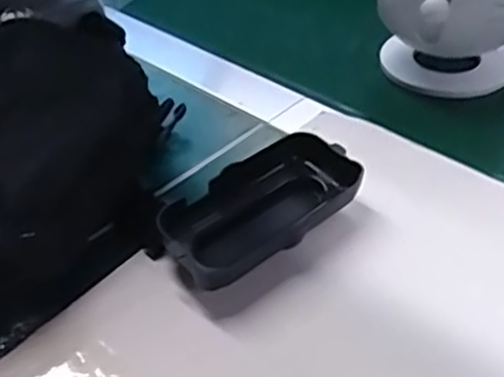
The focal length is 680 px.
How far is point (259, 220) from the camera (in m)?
0.34
